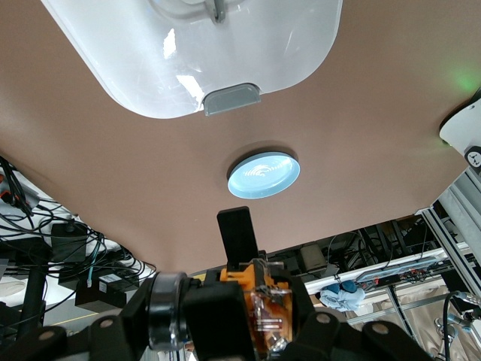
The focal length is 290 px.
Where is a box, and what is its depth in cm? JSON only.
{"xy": [226, 59], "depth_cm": 27.7}
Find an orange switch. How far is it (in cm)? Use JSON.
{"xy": [264, 304], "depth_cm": 12.8}
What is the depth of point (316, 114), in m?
0.60
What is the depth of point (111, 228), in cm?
80.2
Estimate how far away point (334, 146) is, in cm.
70.9
